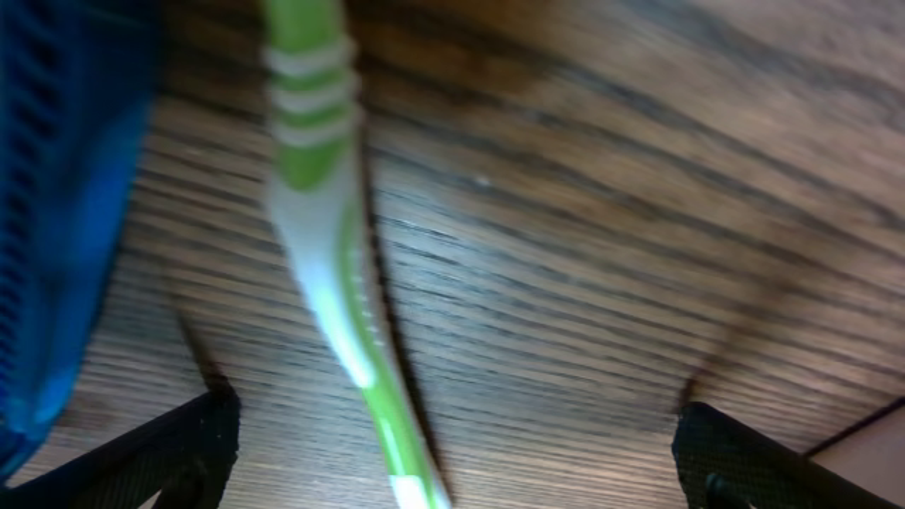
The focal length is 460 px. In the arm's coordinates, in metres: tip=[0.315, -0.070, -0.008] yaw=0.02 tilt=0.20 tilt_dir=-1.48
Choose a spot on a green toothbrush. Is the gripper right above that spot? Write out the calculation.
Green toothbrush: at (316, 191)
Where the gripper would land: (449, 411)
Error right in the picture ≈ -0.017 m
Error up in the picture ≈ 0.054 m
Picture right, in the arm's axes = (cos(yaw), sin(yaw)) = (cos(0.02), sin(0.02)) = (1.000, 0.020)
Picture up, in the arm's axes = (-sin(yaw), cos(yaw)) = (-0.020, 1.000)
Move = error right × picture right + error up × picture up = -0.017 × (1.000, 0.020) + 0.054 × (-0.020, 1.000) = (-0.018, 0.054) m
Goal = tip + move = (0.315, -0.070) + (-0.018, 0.054) = (0.297, -0.016) m
Length of the move = √((-0.018)² + 0.054²) = 0.057 m
Lined up (within 0.02 m)? 0.057 ≥ 0.02, so no
